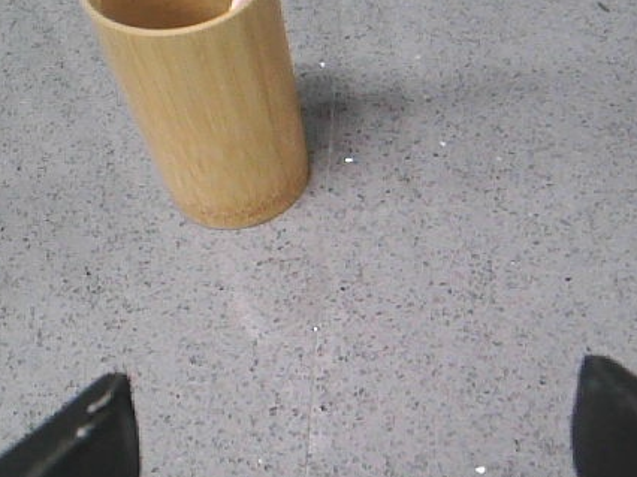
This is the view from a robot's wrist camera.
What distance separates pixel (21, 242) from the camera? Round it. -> 40 centimeters
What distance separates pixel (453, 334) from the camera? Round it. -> 34 centimeters
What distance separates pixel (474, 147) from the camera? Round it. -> 40 centimeters
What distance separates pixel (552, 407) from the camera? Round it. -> 31 centimeters
